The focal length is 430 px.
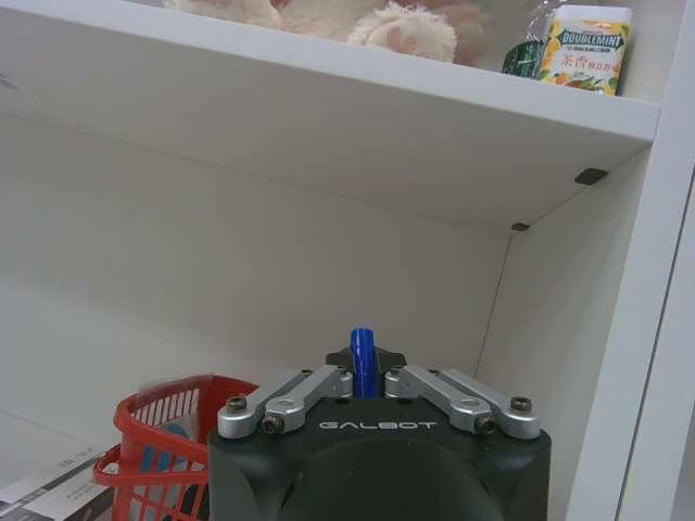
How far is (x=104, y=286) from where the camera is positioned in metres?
0.472

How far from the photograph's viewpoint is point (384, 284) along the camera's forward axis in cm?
43.1

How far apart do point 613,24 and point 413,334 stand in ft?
0.956

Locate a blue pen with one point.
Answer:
(363, 345)

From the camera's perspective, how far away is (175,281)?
46.1 centimetres

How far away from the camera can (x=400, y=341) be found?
42.7 centimetres

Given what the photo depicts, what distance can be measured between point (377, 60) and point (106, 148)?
39.8 centimetres

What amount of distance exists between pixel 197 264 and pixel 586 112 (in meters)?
0.387

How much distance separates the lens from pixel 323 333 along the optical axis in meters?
0.437

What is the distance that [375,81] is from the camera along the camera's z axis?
0.202 metres

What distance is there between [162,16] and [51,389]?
1.449 ft

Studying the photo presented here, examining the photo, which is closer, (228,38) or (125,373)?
(228,38)

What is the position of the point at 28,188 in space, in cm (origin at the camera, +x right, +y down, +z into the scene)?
(-36.9, -9.0, 49.3)

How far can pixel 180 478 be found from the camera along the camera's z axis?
0.248 metres

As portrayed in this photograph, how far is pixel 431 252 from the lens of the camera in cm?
42.7

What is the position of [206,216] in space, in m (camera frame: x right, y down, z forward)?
(-0.148, -0.053, 0.460)

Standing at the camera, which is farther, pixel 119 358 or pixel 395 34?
pixel 119 358

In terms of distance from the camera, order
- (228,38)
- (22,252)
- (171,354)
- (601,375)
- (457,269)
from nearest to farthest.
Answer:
(601,375), (228,38), (457,269), (171,354), (22,252)
